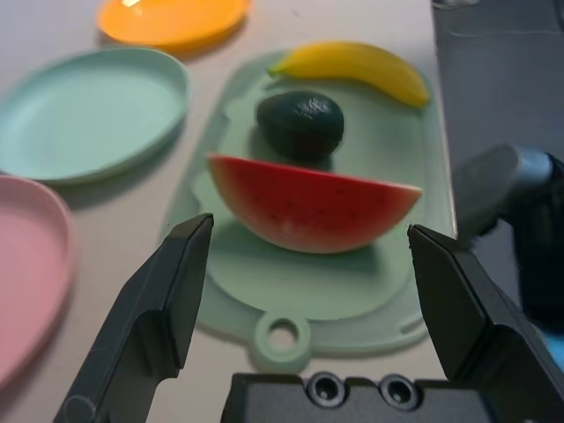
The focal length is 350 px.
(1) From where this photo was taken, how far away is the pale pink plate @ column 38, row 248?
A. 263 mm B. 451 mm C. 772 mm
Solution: A. 263 mm
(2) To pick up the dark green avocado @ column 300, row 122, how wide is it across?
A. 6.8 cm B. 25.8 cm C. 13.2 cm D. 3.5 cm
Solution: A. 6.8 cm
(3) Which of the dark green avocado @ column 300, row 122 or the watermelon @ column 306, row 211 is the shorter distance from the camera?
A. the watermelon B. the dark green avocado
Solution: A. the watermelon
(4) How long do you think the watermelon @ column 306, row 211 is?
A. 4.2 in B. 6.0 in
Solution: A. 4.2 in
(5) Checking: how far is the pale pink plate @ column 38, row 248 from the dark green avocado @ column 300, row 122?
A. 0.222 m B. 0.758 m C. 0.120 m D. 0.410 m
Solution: A. 0.222 m
